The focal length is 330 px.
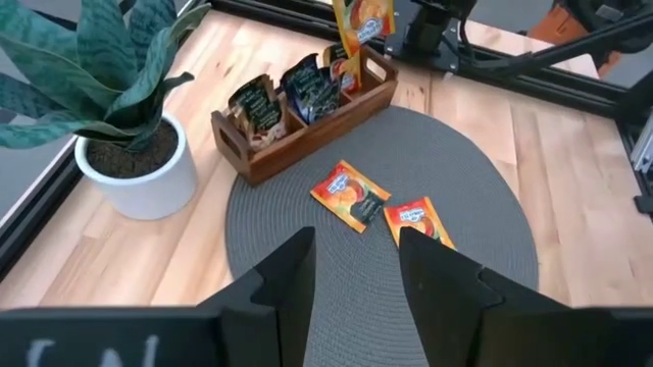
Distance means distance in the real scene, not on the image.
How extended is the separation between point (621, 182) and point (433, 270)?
0.582 m

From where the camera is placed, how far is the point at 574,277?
39.1 cm

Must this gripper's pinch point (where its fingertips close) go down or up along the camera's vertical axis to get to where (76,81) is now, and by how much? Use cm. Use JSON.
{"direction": "up", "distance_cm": 8.9}

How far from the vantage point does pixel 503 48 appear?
61.8 centimetres

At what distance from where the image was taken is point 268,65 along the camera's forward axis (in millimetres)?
499

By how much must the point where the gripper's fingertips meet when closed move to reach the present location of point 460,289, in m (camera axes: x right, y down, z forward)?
(0.017, 0.002, -0.042)

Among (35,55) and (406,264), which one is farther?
(35,55)

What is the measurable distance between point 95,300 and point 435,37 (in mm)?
554

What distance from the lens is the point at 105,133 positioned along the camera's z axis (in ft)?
0.830

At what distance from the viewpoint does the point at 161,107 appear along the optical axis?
241 millimetres

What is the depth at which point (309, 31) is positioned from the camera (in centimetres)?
54.9

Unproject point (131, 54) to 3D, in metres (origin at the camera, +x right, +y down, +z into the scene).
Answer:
(-0.148, -0.099, 0.245)

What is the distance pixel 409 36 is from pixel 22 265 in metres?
0.571

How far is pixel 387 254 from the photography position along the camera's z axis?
14.50 inches

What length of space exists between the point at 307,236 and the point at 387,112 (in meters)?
0.416

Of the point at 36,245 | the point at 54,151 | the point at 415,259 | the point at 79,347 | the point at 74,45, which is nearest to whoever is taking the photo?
the point at 79,347

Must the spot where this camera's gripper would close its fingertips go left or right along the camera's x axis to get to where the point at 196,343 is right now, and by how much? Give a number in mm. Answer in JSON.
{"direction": "left", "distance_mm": 24}

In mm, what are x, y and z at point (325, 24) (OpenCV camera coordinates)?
(-5, -269, 548)

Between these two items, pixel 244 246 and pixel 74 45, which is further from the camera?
pixel 244 246

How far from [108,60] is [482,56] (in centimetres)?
55.7

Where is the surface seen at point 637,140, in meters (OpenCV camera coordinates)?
(0.502, -0.075, 0.533)

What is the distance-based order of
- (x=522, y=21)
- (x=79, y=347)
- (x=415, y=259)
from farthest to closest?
(x=522, y=21)
(x=415, y=259)
(x=79, y=347)

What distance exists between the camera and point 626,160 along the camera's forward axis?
1.701ft

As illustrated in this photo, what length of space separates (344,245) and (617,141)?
51.0cm

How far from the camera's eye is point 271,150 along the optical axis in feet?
1.170

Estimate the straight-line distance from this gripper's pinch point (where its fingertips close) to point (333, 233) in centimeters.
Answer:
26.4

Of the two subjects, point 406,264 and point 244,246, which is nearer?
point 406,264
